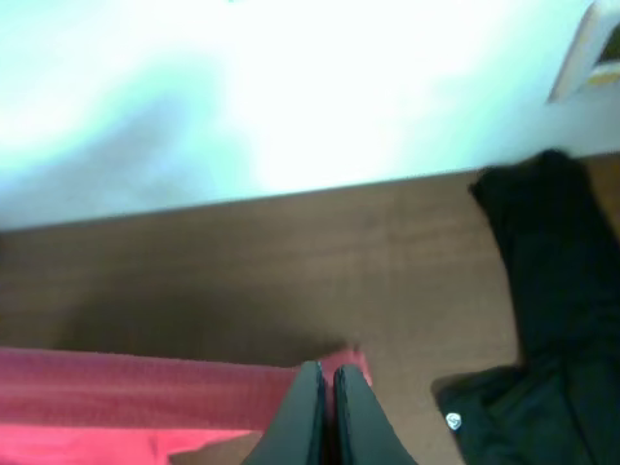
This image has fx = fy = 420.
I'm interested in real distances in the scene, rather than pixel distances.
How far is the spot at <439, 177> to the spot at <461, 87>? Answer: 7.0 inches
How far is the spot at <381, 54> to the spot at <293, 417>? Answer: 17.3 inches
How far is the spot at <262, 249> to the spot at <505, 105>? Answer: 15.2 inches
Which is nearest the camera out of the spot at <381, 54> and the spot at <439, 177>? Answer: the spot at <381, 54>
